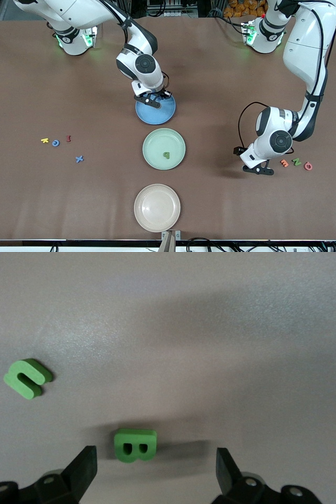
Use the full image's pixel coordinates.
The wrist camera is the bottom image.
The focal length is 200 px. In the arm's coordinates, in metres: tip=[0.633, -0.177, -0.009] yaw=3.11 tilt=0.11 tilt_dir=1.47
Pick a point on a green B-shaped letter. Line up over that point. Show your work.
Green B-shaped letter: pixel (135, 444)
Going straight down, the gripper lands at: (156, 456)
Offset right in the image: about -0.015 m
Offset up in the image: about 0.020 m
Image right, in the arm's axes = (cos(yaw), sin(yaw)) = (cos(3.11), sin(3.11)) = (-1.000, 0.032)
Image up, in the arm's axes = (-sin(yaw), cos(yaw)) = (-0.032, -1.000)
Move = offset right * image right + offset up * image up = -0.015 * (-1.000, 0.032) + 0.020 * (-0.032, -1.000) = (0.014, -0.020) m
Target = tip + move = (0.633, -0.177) + (0.014, -0.020) = (0.647, -0.197) m
Length of the move = sqrt(0.014^2 + (-0.020)^2) = 0.024 m
Already lined up (within 0.02 m)? 0.024 >= 0.02, so no
